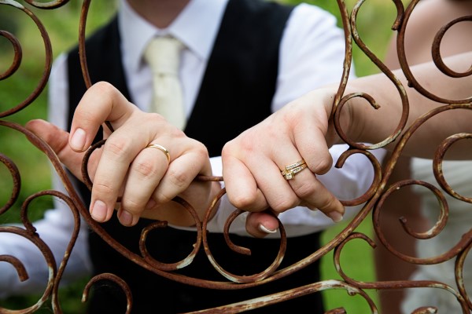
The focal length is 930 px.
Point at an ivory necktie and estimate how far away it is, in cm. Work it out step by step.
Location: (166, 79)
Edge pixels: (160, 37), (175, 125)
Size in pixels = √((175 − 160)² + (125 − 37)²) = 89 px
Actual size ≈ 16.0 cm
Distance from the camera = focal length × actual size / size in pixels = 930 × 16.0 / 89 = 167.2 cm
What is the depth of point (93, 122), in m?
1.014
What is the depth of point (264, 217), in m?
1.037
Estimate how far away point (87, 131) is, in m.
1.011
